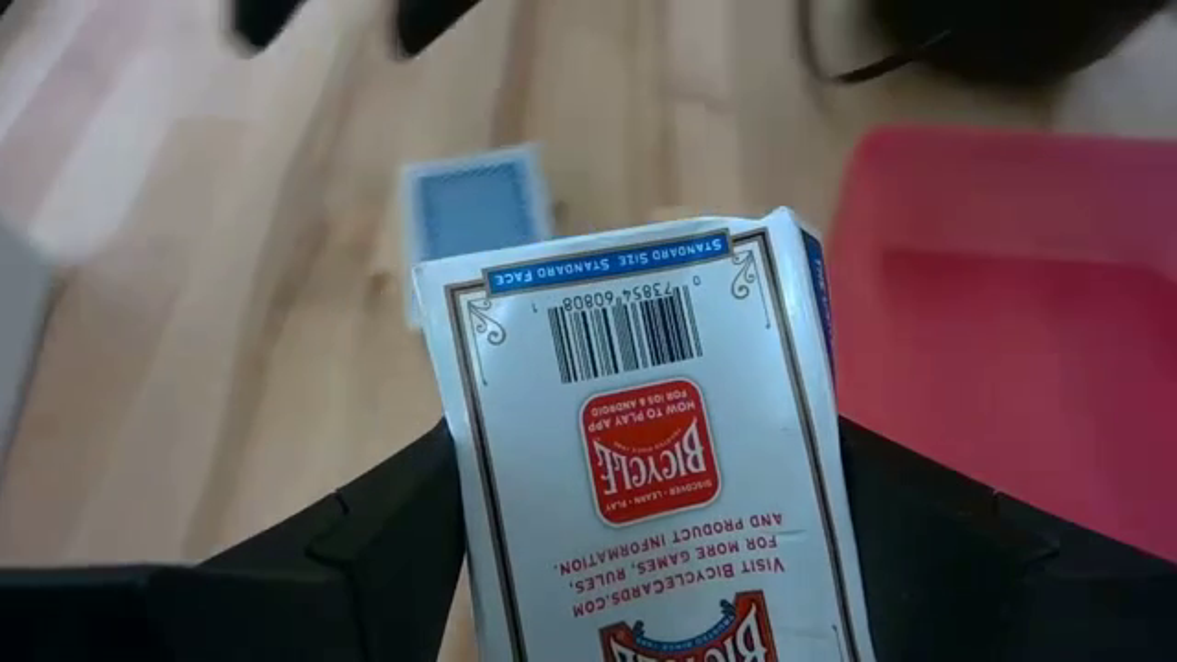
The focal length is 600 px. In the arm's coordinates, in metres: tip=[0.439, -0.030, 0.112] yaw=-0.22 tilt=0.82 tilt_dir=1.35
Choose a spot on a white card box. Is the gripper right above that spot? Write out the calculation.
White card box: at (642, 458)
Going straight down, the gripper lands at: (648, 439)
Error right in the image: about -0.002 m
Error up in the image: about -0.008 m
Image right, in the arm's axes = (cos(yaw), sin(yaw)) = (cos(-0.22), sin(-0.22)) = (0.976, -0.218)
Image up, in the arm's axes = (-sin(yaw), cos(yaw)) = (0.218, 0.976)
Move = error right * image right + error up * image up = -0.002 * (0.976, -0.218) + (-0.008) * (0.218, 0.976) = (-0.004, -0.007) m
Goal = tip + move = (0.439, -0.030) + (-0.004, -0.007) = (0.435, -0.037) m
Length of the move = sqrt((-0.004)^2 + (-0.007)^2) = 0.008 m
Lined up (within 0.02 m)? 0.008 < 0.02, so yes
